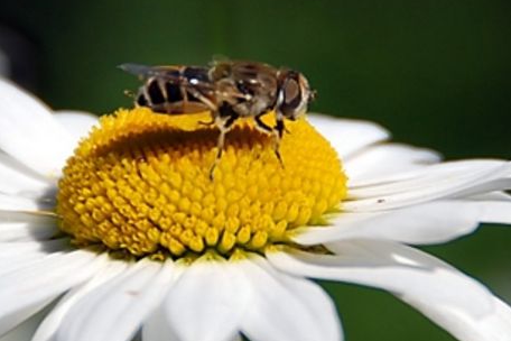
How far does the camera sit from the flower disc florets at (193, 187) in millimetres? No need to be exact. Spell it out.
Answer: One hundred fifty-three millimetres.
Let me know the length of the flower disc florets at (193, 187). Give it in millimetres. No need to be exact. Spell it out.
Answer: Eighteen millimetres.
